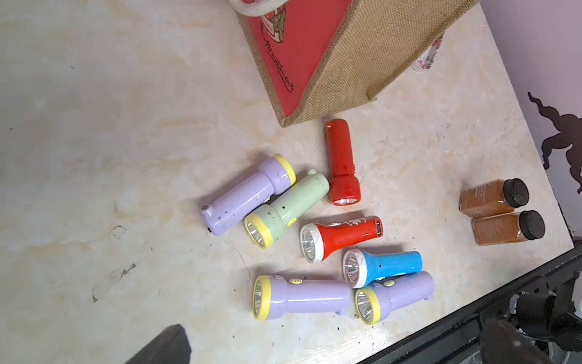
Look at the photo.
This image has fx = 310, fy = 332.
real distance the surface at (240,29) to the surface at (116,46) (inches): 6.6
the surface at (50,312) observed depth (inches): 13.5
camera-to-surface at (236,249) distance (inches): 16.0
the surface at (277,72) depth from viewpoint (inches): 17.6
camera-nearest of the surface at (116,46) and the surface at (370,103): surface at (116,46)
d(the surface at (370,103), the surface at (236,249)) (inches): 12.6
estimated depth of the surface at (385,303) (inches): 15.7
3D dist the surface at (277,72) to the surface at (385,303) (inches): 13.2
